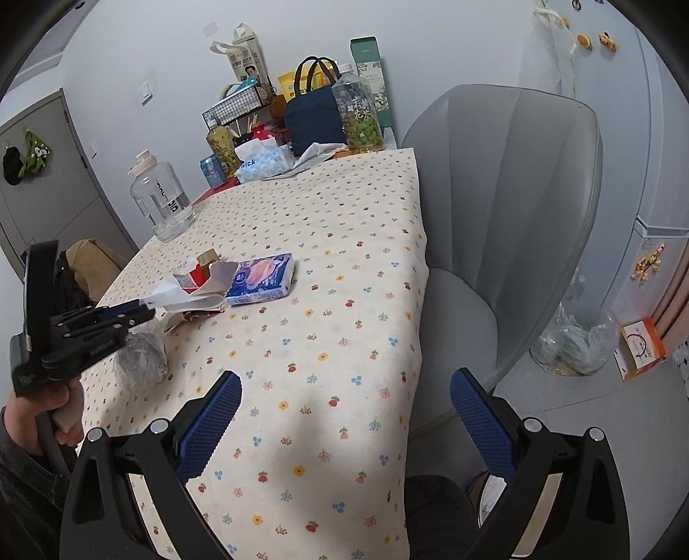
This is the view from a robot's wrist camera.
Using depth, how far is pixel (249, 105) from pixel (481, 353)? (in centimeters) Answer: 102.3
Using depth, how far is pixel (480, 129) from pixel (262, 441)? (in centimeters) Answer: 60.1
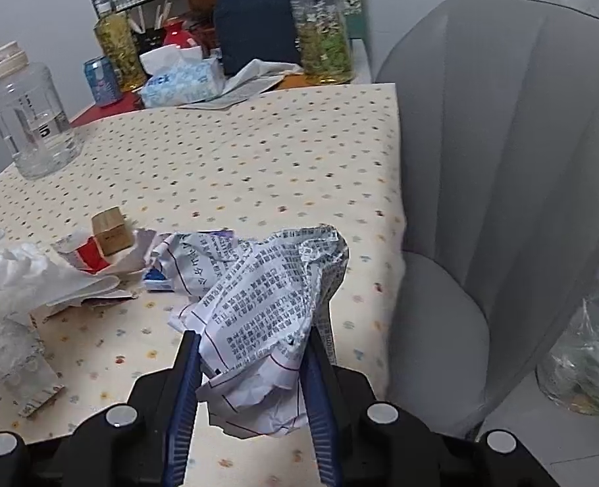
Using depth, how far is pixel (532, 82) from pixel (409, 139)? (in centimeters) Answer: 23.9
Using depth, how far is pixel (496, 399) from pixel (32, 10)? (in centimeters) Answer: 158.3
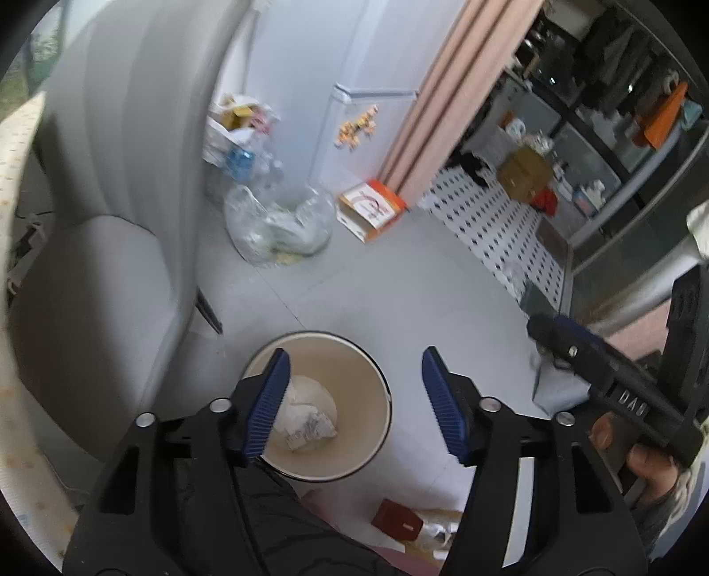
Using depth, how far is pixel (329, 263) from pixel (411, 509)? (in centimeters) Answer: 88.3
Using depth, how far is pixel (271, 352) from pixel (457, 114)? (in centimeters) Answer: 101.1
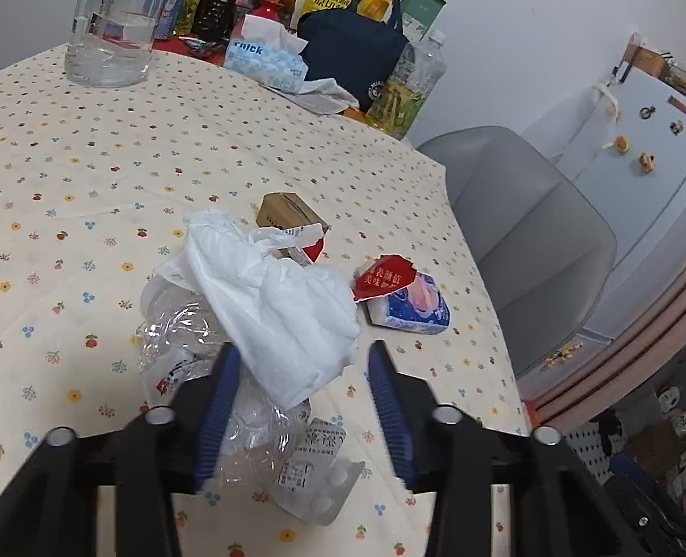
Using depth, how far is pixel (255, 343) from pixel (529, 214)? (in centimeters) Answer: 66.1
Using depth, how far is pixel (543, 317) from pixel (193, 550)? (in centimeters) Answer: 59.4
